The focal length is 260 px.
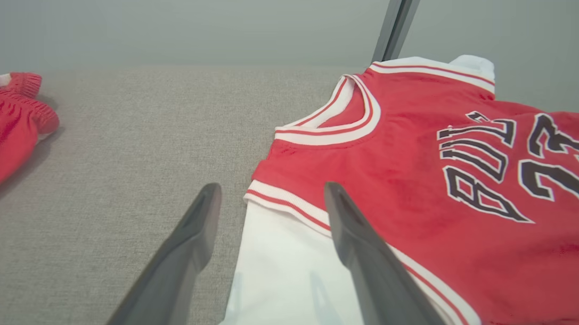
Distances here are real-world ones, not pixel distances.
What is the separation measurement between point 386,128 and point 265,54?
46.1cm

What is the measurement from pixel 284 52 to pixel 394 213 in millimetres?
539

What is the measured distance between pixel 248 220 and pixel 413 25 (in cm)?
65.5

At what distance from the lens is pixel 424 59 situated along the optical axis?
1.085ft

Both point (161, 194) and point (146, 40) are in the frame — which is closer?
point (161, 194)

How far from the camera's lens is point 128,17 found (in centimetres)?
53.0

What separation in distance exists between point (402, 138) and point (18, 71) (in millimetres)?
863

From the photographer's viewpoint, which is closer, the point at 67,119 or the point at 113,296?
the point at 113,296

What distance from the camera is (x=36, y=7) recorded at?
1.596 ft

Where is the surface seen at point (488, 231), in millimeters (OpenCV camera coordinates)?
(130, 45, 176)

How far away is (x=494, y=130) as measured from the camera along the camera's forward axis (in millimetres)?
215

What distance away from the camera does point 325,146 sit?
0.759ft

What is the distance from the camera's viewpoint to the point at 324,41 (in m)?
0.619

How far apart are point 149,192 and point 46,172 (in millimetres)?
97

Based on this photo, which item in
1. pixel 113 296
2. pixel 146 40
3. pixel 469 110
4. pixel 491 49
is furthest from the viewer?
pixel 491 49

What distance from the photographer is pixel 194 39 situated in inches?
22.84

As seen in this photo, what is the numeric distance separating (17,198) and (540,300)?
1.172ft

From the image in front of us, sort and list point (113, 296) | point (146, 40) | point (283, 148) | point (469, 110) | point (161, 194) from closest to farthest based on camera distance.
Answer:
point (113, 296) → point (161, 194) → point (283, 148) → point (469, 110) → point (146, 40)

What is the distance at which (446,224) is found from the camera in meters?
0.181

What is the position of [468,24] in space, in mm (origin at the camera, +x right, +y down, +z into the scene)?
(427, -329, 622)

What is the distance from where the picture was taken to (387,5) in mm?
575

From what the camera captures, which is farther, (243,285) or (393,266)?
(243,285)

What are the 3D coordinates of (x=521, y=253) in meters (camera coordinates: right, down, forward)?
(0.147, 0.058, 0.170)
